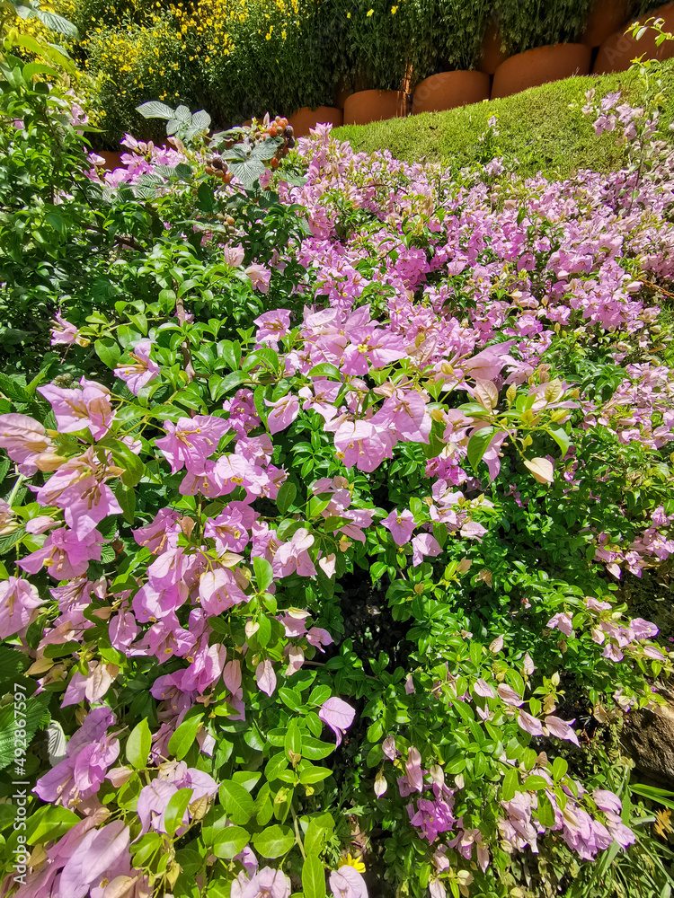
How much does the pink bougainvillea flower at (82, 761) measure along its longest side (mm)? No need to be exact. Return JSON.
Answer:
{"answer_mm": 55}
Depth of the pink bougainvillea flower at (82, 761) from the viewer (mm)? No need to be exact. Return JSON.
Answer:
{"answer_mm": 244}
